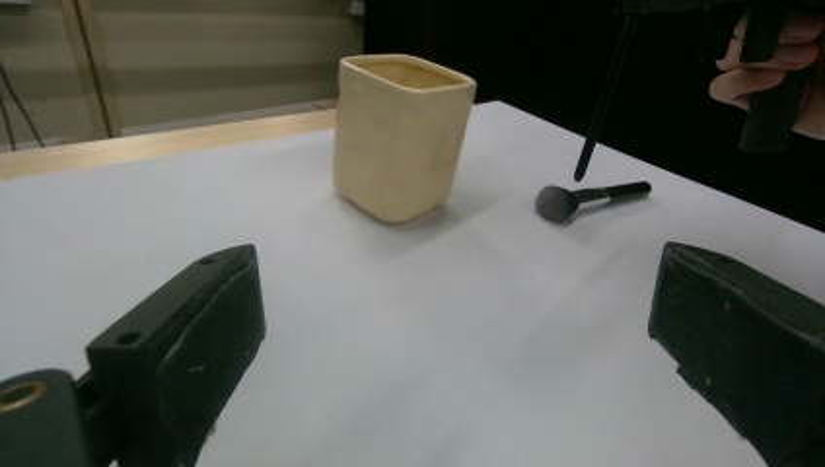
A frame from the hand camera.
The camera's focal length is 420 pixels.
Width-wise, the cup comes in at 0.094 metres.
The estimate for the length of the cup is 0.135 metres.
